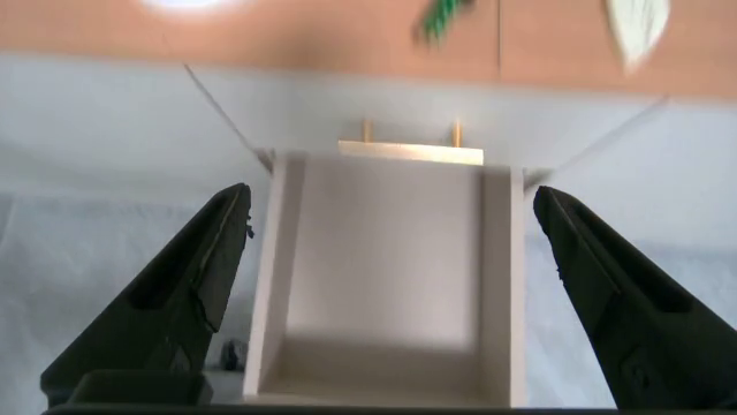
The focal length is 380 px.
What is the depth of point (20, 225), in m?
1.030
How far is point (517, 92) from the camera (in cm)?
27.8
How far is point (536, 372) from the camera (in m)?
0.975
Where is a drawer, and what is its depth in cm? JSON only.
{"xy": [387, 327], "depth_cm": 59.5}
